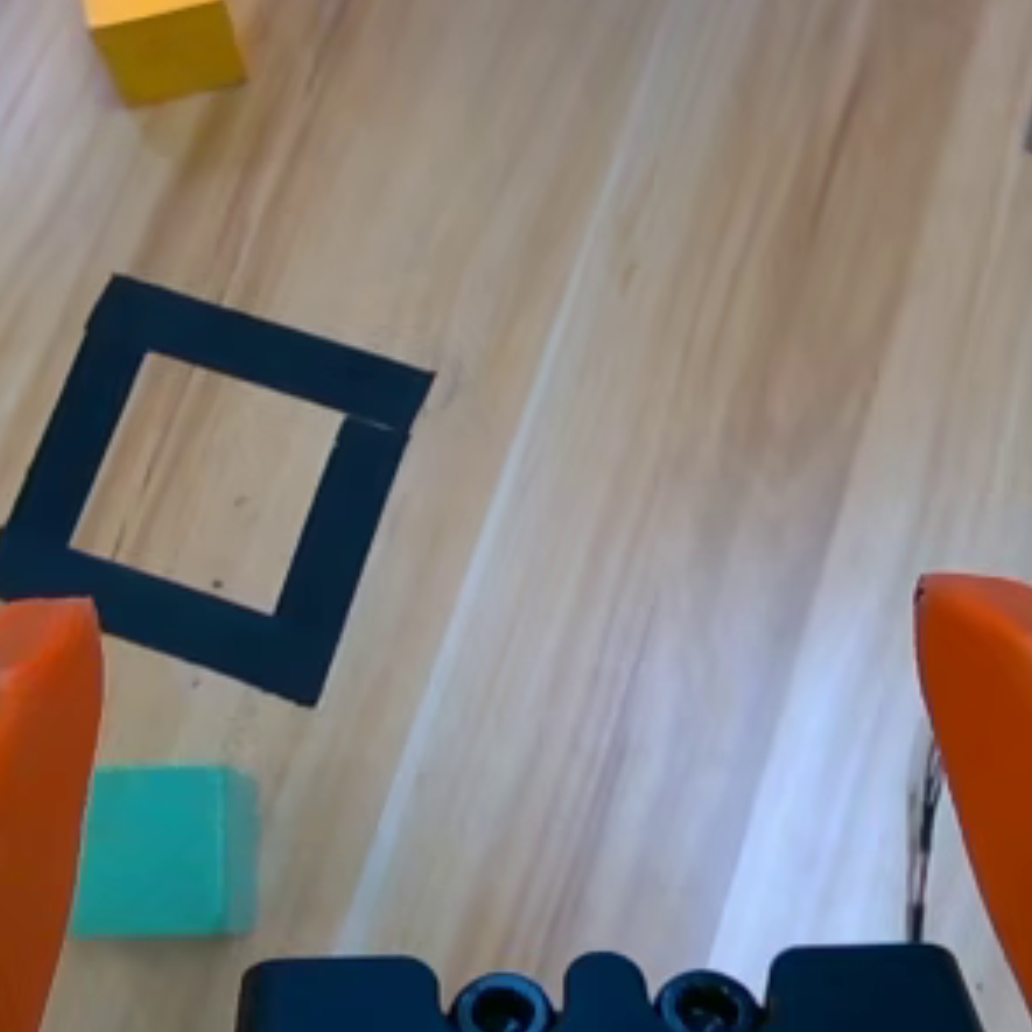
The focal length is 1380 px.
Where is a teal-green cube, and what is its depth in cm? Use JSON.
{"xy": [169, 837], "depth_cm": 32.8}
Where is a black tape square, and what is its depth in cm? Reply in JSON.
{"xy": [278, 652], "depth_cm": 37.9}
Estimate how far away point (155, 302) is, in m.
0.407
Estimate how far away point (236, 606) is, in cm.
38.2
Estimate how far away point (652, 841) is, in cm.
36.0
